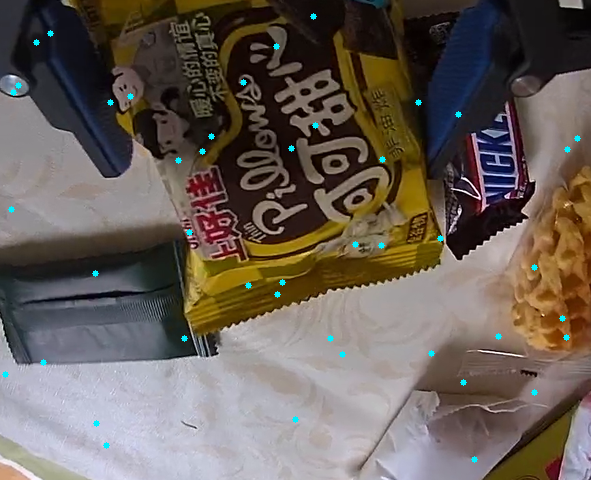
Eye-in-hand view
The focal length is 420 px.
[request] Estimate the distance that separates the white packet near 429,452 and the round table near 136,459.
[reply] Around 156 millimetres, point to point.
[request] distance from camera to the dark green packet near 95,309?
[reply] 145 millimetres.
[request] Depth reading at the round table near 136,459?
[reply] 198 millimetres or so.
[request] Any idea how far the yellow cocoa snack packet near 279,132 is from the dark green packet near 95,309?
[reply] Just about 102 millimetres.
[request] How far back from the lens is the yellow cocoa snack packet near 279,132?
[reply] It's about 92 millimetres away.
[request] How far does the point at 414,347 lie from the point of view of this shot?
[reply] It's about 174 millimetres away.
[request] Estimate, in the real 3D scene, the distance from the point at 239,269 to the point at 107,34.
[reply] About 68 millimetres, straight-line.
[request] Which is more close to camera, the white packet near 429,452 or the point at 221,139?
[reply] Going with the point at 221,139.
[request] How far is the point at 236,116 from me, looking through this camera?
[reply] Roughly 90 millimetres from the viewpoint.
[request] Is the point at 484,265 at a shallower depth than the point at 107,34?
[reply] no
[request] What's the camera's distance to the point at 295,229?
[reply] 102 millimetres, roughly.
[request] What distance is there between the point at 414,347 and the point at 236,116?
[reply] Looks like 129 millimetres.
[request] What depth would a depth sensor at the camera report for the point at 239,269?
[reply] Close to 109 millimetres.
